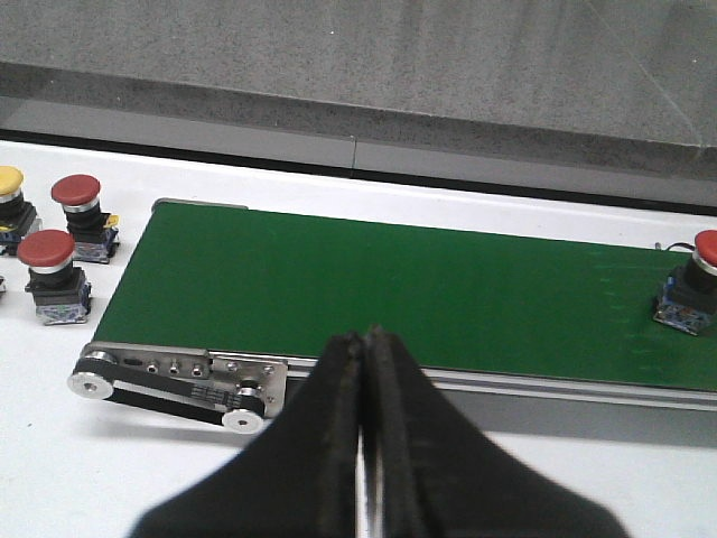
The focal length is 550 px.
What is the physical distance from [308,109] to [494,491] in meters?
0.553

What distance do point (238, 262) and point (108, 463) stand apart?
0.161m

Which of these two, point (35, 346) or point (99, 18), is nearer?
point (35, 346)

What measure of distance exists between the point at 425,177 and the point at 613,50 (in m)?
0.373

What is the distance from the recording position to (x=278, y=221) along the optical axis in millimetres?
467

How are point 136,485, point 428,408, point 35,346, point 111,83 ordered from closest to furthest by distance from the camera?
point 428,408, point 136,485, point 35,346, point 111,83

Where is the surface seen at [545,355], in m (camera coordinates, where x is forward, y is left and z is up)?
(0.388, -0.131, -0.078)

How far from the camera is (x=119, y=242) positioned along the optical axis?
0.524 m

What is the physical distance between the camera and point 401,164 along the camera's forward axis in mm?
635

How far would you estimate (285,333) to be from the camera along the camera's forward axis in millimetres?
379

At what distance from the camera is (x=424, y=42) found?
2.412ft

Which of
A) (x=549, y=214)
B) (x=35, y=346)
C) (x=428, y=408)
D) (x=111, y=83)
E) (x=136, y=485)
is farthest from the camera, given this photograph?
(x=549, y=214)

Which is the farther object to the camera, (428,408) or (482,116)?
(482,116)

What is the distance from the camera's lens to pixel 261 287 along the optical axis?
409 millimetres

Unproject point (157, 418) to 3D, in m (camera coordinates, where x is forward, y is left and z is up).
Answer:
(0.396, 0.145, -0.125)

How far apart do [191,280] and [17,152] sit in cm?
34.8

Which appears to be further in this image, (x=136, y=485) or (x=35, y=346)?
(x=35, y=346)

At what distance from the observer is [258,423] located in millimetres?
365

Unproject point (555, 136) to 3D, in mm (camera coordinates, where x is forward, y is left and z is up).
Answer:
(592, -210, 116)

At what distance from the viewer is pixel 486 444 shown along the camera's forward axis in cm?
7.3

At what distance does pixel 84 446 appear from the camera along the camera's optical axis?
376mm

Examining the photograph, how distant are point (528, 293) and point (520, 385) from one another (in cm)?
8.3

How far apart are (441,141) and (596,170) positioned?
18.0 centimetres
